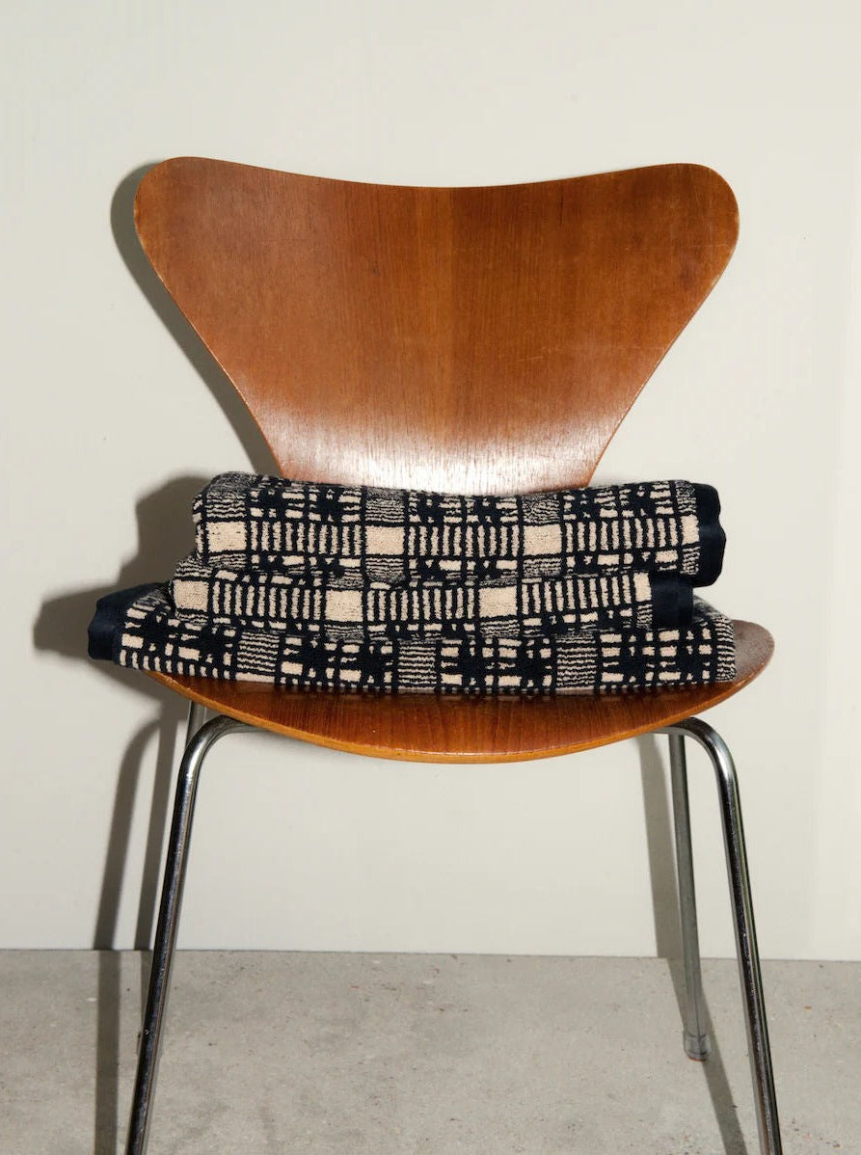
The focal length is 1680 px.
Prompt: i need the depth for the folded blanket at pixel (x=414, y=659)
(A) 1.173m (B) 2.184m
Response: A

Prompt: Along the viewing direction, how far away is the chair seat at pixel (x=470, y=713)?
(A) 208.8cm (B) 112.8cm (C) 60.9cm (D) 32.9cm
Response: B

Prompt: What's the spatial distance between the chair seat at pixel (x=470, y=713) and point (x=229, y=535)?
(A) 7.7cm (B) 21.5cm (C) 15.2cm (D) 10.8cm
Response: B

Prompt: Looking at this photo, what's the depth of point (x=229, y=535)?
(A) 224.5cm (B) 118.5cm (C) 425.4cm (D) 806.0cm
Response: B

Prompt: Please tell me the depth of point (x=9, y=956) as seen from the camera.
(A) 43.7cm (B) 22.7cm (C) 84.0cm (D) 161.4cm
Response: D

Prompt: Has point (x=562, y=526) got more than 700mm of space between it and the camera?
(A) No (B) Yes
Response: B

